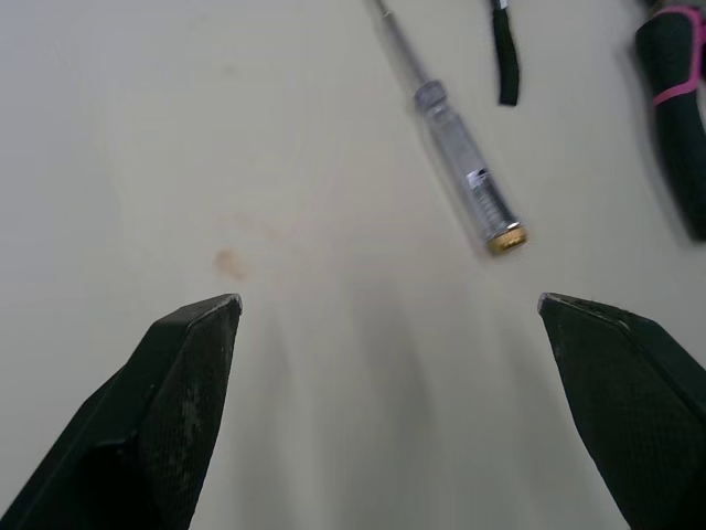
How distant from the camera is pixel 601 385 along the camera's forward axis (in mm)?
77

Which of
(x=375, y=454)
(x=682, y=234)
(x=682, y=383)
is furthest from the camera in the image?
(x=682, y=234)

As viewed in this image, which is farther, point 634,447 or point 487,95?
point 487,95

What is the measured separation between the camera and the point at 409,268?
14.3 cm

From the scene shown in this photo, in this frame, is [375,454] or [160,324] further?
[375,454]

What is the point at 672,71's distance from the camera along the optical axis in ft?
0.542

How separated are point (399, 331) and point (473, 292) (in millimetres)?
28

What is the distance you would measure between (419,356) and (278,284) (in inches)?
1.95

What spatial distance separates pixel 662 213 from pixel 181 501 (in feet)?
0.568

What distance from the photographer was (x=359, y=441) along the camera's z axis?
12.6 centimetres

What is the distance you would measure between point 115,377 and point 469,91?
5.92 inches

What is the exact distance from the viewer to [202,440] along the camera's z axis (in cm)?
7.5

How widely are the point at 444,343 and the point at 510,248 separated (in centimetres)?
4.1

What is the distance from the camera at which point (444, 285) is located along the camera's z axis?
14.2 centimetres

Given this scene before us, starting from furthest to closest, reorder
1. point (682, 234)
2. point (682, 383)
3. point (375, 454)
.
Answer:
point (682, 234) → point (375, 454) → point (682, 383)

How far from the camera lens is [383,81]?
163 millimetres

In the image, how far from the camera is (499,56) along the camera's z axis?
0.172 metres

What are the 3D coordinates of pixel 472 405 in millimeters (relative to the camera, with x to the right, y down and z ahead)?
(34, 42, 131)

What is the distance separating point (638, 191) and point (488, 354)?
8.5 centimetres

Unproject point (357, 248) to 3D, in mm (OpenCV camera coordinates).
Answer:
(0, -6, 143)

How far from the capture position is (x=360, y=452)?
0.411 ft

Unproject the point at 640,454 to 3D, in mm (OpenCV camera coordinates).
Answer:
(44, 29, 67)

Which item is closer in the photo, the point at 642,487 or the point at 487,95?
the point at 642,487
